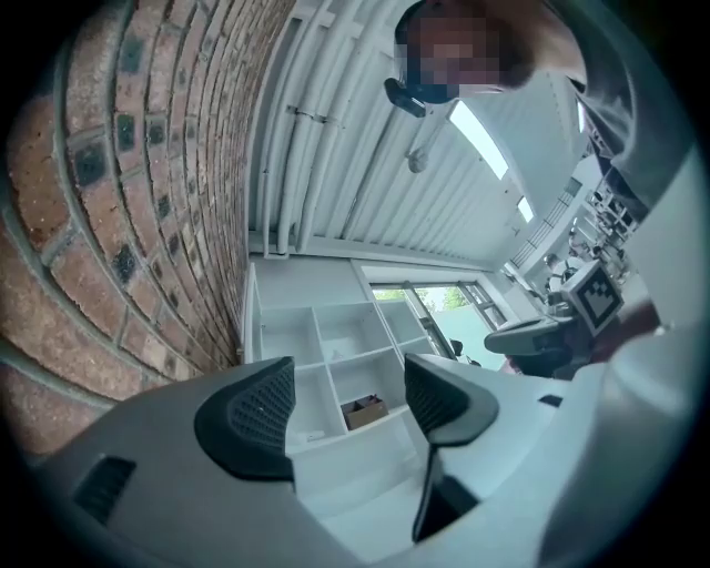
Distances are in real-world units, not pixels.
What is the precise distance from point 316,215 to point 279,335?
1.15m

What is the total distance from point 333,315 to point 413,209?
1.62 metres

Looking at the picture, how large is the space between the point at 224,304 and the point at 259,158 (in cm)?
110.8

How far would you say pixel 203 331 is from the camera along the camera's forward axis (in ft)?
1.12

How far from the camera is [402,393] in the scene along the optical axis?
80.2 centimetres

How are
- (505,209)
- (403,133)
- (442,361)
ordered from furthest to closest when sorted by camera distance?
(505,209), (403,133), (442,361)

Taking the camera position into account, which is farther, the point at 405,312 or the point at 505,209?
the point at 505,209

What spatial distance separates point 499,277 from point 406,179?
4540 mm

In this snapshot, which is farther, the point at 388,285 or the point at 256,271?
the point at 388,285

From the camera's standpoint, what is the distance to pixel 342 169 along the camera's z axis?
4.226 feet

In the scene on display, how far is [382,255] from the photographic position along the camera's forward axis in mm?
2045

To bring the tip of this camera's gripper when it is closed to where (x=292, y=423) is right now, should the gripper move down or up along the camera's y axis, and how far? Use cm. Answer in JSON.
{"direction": "down", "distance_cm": 64.4}

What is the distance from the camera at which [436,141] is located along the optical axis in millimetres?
1288

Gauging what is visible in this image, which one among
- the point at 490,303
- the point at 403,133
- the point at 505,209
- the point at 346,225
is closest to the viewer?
the point at 403,133

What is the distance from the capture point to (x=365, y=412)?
24.83 inches

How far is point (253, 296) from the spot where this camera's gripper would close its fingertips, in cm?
55.0

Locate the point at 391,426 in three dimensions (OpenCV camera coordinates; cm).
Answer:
(20.1, 82.3, 74.6)

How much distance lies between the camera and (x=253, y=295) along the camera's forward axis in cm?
52.4

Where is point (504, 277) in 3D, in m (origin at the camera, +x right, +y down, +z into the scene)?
(4.579, -0.060, 4.134)

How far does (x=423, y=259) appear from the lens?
242.9 cm

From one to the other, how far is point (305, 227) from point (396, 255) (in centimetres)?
134.7

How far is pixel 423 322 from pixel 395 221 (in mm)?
1361

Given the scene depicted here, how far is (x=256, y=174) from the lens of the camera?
1066mm

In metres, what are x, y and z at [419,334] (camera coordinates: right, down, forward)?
(0.437, 0.370, 1.057)

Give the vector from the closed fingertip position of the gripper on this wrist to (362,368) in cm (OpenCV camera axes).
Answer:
(3.6, 50.2, 85.6)

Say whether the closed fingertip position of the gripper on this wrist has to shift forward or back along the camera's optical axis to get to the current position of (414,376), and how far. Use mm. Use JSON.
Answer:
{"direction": "back", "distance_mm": 35}
